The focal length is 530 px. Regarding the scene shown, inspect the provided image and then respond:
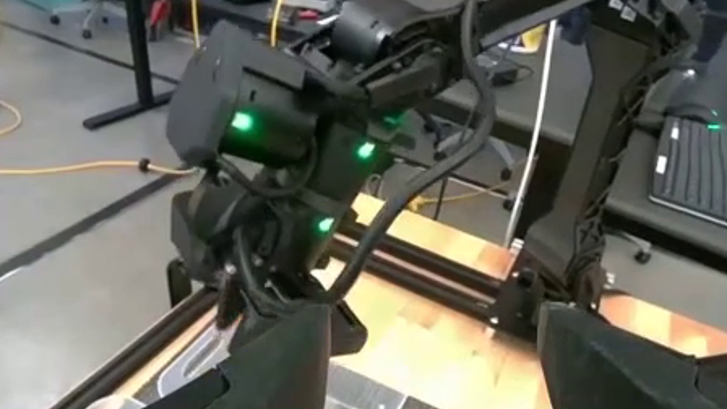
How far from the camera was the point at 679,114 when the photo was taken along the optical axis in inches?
46.15

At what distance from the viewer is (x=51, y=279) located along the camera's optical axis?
1.854m

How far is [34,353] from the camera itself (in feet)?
5.202

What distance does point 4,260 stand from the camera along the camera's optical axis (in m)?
1.904

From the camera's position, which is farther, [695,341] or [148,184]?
[148,184]

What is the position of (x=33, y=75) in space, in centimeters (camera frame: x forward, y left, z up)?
(324.6, 200.4, 78.0)

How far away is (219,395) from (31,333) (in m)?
1.924

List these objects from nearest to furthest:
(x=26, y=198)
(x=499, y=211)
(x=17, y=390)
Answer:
1. (x=17, y=390)
2. (x=26, y=198)
3. (x=499, y=211)

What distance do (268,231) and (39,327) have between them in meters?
1.702

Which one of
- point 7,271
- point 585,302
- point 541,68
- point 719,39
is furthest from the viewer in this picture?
point 719,39

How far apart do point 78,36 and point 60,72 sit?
704mm

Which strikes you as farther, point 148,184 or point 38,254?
point 148,184

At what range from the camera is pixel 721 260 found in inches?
31.28

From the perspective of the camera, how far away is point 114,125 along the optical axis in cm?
285.4

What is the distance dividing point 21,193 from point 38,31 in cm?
221.4

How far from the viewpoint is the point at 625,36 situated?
17.76 inches

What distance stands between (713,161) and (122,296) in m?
1.772

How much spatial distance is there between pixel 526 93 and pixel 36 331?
1.620m

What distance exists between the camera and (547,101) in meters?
0.956

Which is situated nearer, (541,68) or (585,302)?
(585,302)

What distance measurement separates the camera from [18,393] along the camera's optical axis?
146.1cm

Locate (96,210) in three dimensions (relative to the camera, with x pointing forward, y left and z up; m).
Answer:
(2.221, 1.122, -0.026)

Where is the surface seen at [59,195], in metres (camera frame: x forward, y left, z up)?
(2.279, 1.311, 0.036)
